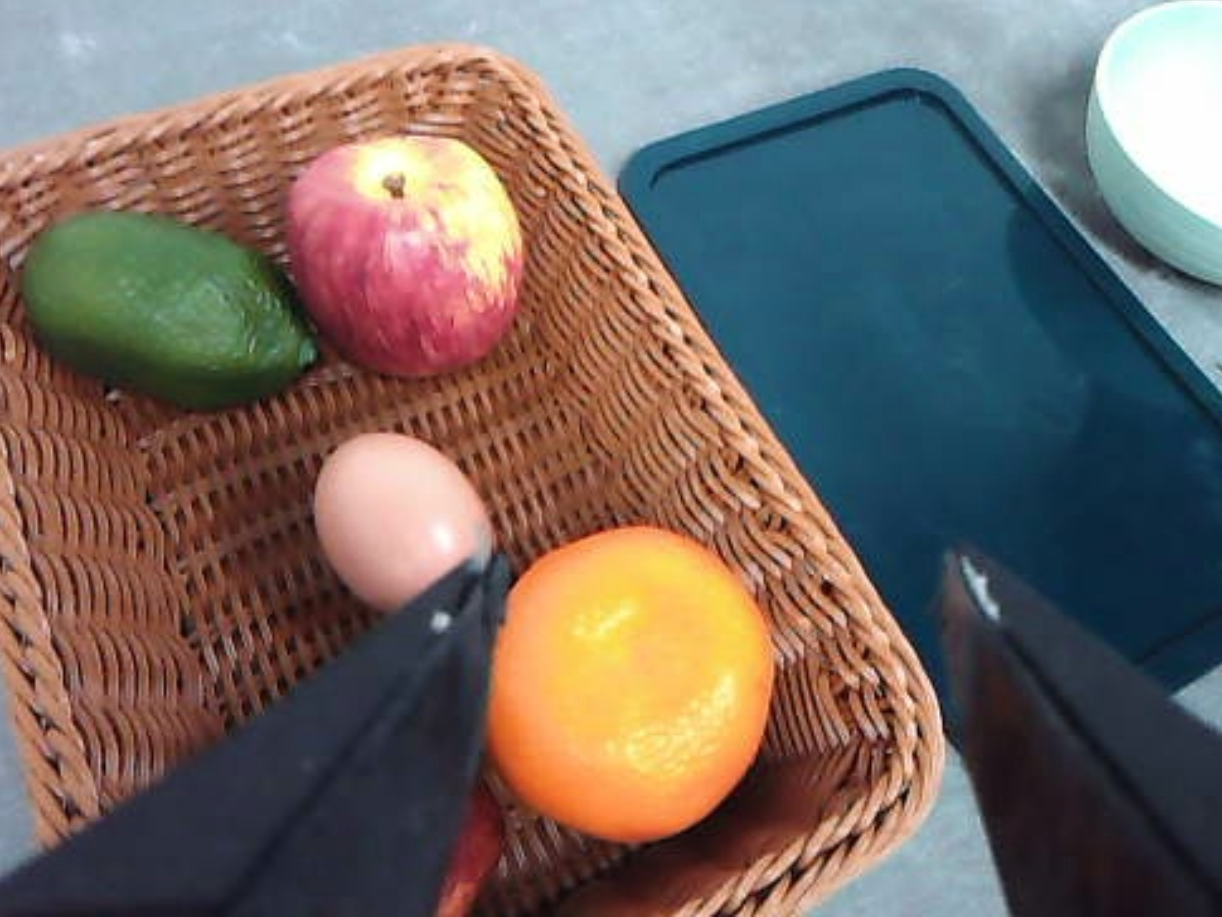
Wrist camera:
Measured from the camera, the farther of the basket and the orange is the basket.
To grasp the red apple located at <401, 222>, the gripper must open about 68 millimeters.
